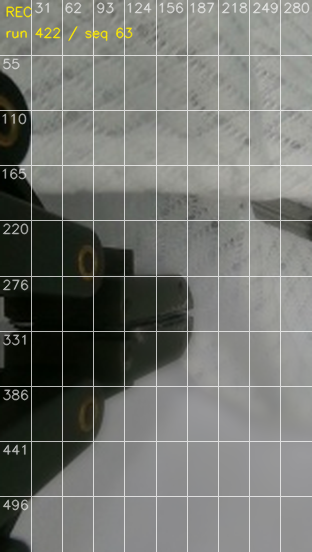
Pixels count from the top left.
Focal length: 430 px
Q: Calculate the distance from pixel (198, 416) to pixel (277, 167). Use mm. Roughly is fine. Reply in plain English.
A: Around 92 millimeters.
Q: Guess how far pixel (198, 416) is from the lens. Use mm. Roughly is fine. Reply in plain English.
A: 115 millimeters or so.
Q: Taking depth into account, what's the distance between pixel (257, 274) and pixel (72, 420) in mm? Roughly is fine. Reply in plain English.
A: roughly 91 millimeters
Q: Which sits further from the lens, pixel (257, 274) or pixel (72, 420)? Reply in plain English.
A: That's pixel (257, 274).
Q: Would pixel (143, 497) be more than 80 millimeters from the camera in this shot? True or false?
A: True.
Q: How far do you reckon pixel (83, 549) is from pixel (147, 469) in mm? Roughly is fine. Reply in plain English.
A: Just about 23 millimeters.
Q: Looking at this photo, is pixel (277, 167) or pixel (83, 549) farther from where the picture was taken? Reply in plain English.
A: Pixel (277, 167) is further away.
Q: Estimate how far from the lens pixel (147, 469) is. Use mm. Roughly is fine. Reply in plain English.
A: It's about 110 millimeters away.
